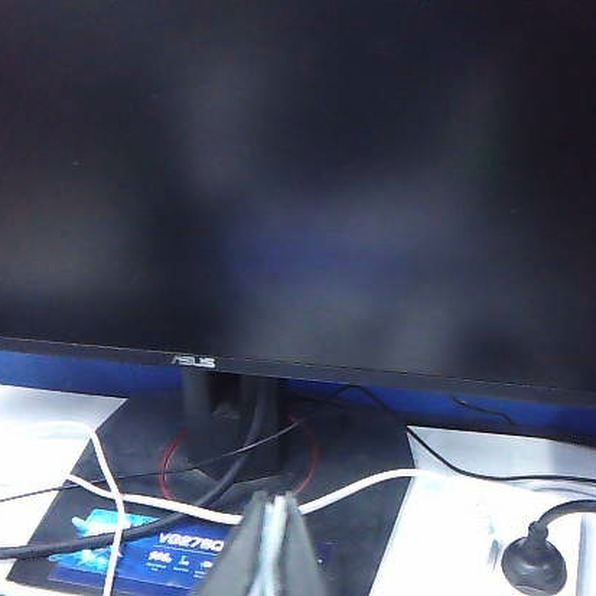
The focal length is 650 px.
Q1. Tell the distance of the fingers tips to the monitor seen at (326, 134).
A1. 26.7 centimetres

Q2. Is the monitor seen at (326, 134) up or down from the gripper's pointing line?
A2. down

